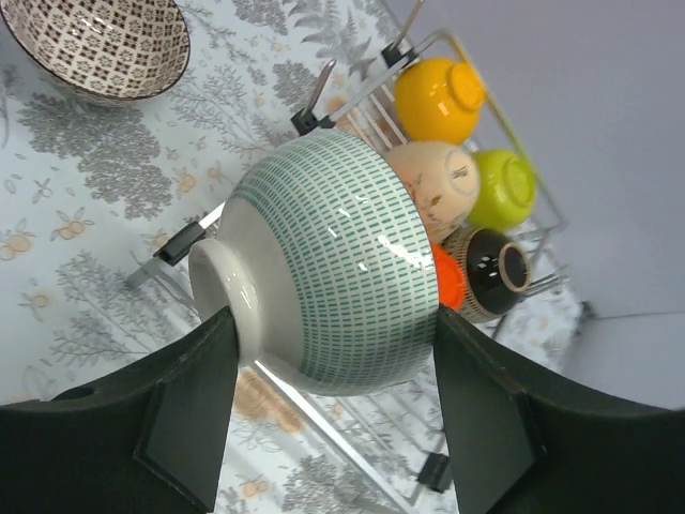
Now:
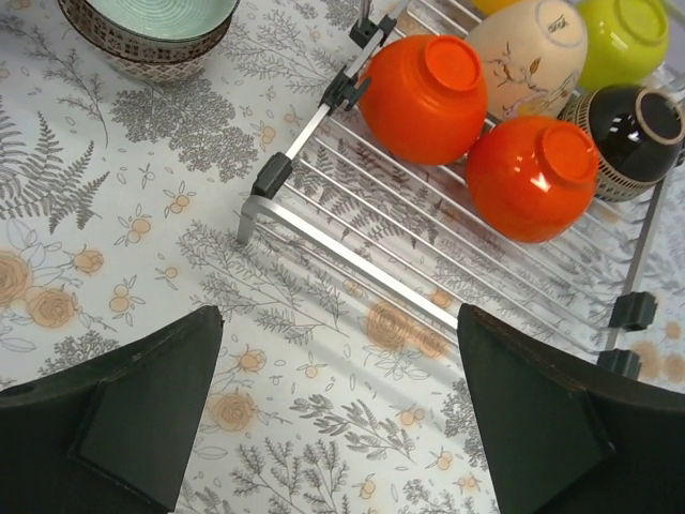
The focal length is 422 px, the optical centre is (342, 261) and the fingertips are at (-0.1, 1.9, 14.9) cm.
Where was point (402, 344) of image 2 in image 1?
[264, 415]
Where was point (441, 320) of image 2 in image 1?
[299, 406]
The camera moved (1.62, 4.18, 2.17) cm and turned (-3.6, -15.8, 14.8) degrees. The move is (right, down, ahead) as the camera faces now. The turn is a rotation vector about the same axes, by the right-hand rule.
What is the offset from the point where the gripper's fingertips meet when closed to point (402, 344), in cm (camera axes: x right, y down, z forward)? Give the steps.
Same point in image 1: (264, 415)
Lens distortion: small
Corrected for the turn = (264, 415) rotated by (3.6, 15.8, -14.8) degrees = (418, 385)
Parallax in y = 385 - 344 = 41 px
Pixels from centre = 385 - 261 = 124 px
Depth = (focal length * move down - pixels from centre * move ahead) / parallax = (422 * 4.18 - 124 * 2.17) / 41 = (1763.96 - 269.08) / 41 = 1494.88 / 41 = 36.5 cm
Right of the camera = (x - centre x) * depth / focal length = (402 - 342) * 36.5 / 422 = 5.2 cm
Down from the camera = (y - centre y) * depth / focal length = (344 - 261) * 36.5 / 422 = 7.2 cm
Offset = (right, down, depth) - fingertips = (5.2, 7.2, 36.5) - (-0.1, 1.9, 14.9) = (5.3, 5.3, 21.6) cm
Between the fingers? no
